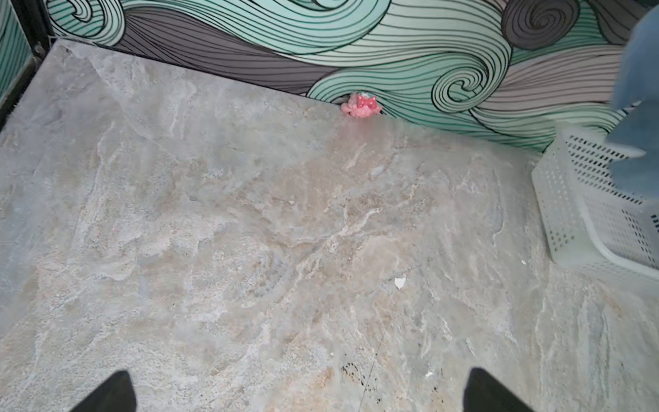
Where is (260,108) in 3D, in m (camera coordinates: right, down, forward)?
(-0.120, -0.156, 0.568)

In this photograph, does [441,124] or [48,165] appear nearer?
[48,165]

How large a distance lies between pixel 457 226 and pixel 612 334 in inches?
11.53

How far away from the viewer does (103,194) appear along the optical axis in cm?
41.3

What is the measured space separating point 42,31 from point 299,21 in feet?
1.321

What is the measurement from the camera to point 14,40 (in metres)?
0.462

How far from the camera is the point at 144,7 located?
492 millimetres

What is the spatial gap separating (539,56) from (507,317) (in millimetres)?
412

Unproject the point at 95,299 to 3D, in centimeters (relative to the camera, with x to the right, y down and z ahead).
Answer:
(-26.1, 9.7, 36.1)

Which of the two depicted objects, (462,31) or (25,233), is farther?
(462,31)

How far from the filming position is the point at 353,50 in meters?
0.580

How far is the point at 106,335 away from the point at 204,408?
12.8cm

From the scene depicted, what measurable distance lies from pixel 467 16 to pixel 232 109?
1.310 feet

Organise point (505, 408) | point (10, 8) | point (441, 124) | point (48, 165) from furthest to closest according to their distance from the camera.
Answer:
1. point (441, 124)
2. point (10, 8)
3. point (48, 165)
4. point (505, 408)

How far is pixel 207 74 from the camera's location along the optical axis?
1.837 ft

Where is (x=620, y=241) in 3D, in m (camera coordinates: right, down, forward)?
(0.562, 0.062, 0.724)

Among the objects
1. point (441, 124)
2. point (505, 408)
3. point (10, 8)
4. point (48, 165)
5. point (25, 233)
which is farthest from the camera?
point (441, 124)

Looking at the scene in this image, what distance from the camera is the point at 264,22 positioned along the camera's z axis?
1.723 ft

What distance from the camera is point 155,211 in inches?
16.83

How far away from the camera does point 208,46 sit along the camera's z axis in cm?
55.0

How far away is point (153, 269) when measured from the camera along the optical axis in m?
0.397

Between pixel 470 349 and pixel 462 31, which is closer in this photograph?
pixel 470 349

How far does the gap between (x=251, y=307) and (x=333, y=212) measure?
0.181 metres
